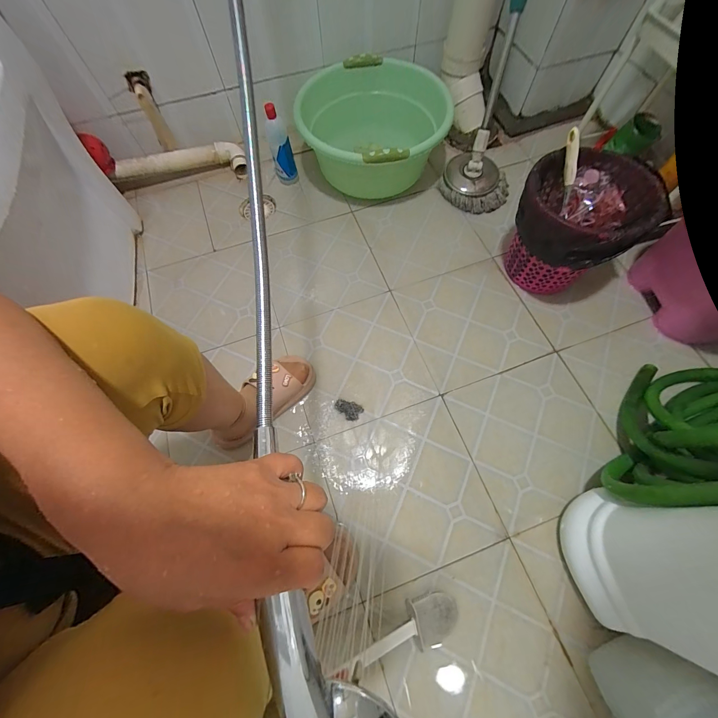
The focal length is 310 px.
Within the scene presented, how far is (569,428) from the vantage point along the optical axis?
0.658 m

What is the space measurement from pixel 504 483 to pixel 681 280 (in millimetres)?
615

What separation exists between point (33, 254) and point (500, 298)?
1.071 m

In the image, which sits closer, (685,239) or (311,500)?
(311,500)

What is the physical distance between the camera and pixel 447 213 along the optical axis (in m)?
0.897

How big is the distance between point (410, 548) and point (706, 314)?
2.642 feet

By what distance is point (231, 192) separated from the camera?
0.900 metres

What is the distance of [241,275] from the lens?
823 mm

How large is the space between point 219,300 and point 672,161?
3.893ft

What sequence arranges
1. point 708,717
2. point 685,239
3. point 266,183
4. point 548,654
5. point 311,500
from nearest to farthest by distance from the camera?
point 311,500, point 708,717, point 548,654, point 685,239, point 266,183

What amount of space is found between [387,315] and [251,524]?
64.1 cm

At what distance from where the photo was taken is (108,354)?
0.256 metres

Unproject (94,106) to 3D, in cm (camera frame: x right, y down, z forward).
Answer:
(-68.6, -65.4, 80.4)

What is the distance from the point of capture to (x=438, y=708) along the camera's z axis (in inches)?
19.46

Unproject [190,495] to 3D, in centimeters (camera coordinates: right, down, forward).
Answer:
(-9.7, 7.9, 18.0)

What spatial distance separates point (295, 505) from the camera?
210 millimetres

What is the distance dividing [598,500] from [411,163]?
2.769 ft

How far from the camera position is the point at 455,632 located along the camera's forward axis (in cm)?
52.7

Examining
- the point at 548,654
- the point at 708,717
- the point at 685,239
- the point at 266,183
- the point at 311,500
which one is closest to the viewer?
the point at 311,500

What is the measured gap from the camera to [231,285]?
809mm

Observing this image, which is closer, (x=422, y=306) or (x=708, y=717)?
(x=708, y=717)

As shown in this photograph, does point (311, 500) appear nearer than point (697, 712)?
Yes

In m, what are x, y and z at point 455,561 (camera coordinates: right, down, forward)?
(0.176, 0.372, 0.569)
